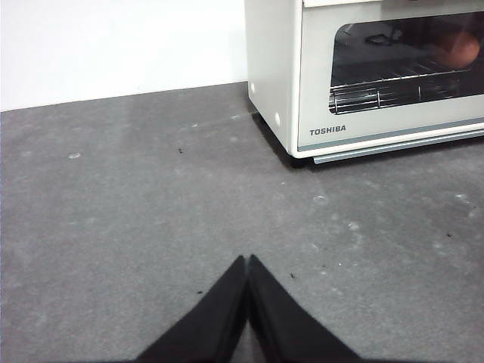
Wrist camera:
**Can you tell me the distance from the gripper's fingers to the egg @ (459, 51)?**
approx 0.363 metres

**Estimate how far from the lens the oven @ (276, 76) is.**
The camera is 0.378 metres from the oven @ (276, 76).

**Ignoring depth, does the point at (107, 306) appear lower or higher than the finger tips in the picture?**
In the picture, the point at (107, 306) appears lower than the finger tips.

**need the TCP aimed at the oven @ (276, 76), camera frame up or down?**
Up, in the camera frame.

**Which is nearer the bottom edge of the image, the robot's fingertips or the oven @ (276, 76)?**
The robot's fingertips are closer to the bottom edge than the oven @ (276, 76).

